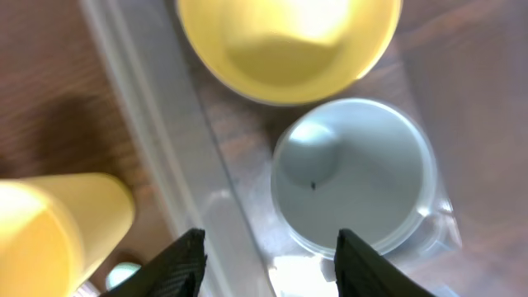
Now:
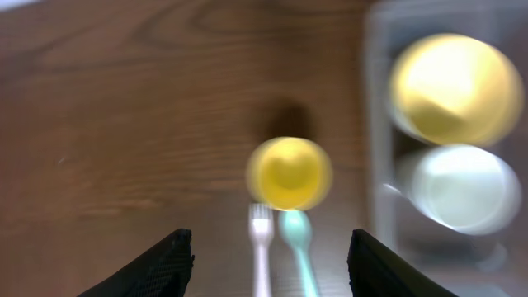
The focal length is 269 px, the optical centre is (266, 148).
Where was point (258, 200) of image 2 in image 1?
hidden
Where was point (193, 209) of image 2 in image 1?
out of view
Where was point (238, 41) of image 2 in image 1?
out of view
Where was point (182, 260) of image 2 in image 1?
on the gripper
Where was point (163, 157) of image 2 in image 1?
out of view
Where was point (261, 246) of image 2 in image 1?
out of view
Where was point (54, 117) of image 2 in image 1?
out of view
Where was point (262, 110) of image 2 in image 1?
[15, 120]
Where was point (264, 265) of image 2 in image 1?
out of view
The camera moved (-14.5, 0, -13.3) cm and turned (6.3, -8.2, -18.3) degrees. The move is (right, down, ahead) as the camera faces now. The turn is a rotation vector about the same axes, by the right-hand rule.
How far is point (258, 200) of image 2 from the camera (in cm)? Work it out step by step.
In image 1: hidden, so can't triangulate
Depth by eye ≈ 36.2 cm
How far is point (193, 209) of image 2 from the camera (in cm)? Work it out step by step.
In image 1: out of view, so can't triangulate
Depth by eye ≈ 37.1 cm
